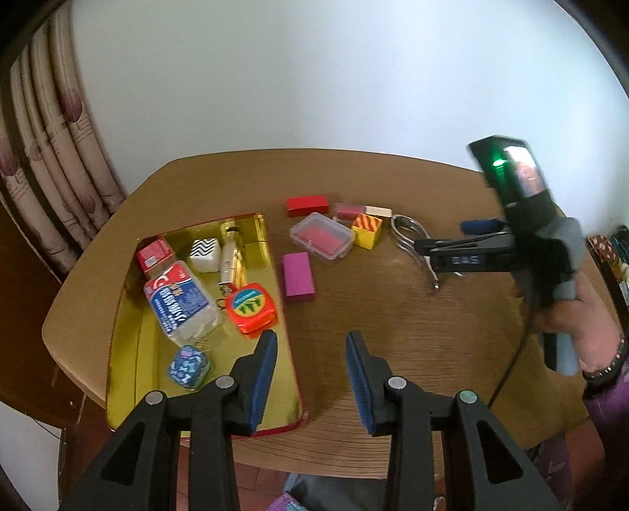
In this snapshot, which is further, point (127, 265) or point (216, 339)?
point (127, 265)

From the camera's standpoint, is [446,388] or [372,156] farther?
[372,156]

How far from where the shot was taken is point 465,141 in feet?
1.405

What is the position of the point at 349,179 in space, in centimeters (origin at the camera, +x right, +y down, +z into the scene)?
(7.1, -17.1, 42.4)

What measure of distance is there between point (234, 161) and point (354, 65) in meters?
0.349

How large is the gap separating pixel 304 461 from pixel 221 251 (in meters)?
0.248

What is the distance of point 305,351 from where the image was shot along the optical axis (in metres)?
0.224

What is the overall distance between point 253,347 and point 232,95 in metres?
0.546

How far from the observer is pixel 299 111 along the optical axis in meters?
0.462

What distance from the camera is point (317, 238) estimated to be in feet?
0.966

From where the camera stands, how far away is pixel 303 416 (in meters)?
0.143

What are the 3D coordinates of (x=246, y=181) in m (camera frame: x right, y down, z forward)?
(-0.125, -0.172, 0.434)

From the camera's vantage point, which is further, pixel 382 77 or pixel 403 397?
pixel 382 77

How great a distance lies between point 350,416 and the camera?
181mm

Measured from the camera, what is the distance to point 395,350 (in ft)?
0.719

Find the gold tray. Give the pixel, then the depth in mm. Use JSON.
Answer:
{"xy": [133, 353], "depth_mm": 198}

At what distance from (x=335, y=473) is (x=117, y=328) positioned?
246mm

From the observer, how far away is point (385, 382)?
2.90 inches
